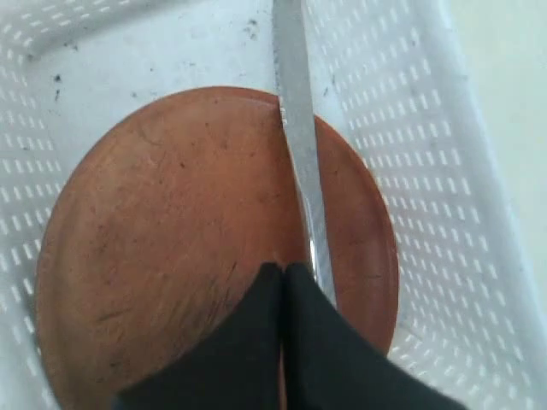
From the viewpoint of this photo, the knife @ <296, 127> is 6.8 inches away.
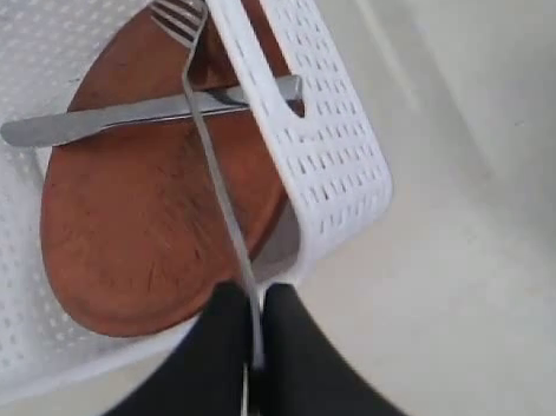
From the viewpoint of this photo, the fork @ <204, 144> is 8.4 inches away.
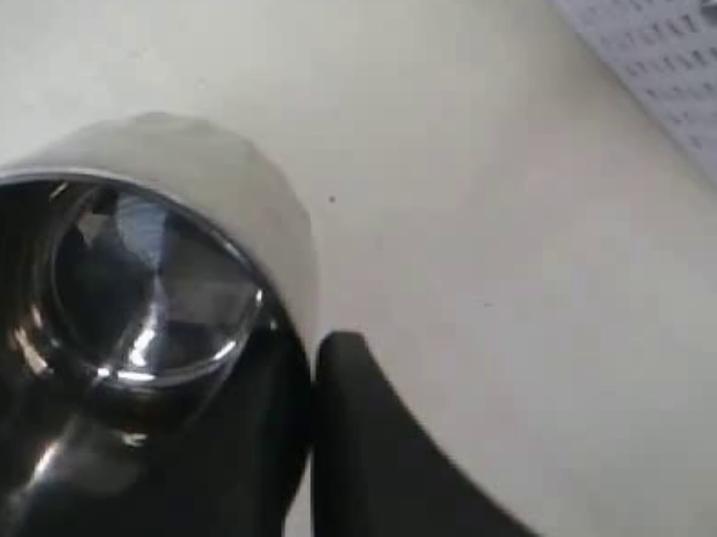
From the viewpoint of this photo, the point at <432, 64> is 10.0 inches away.
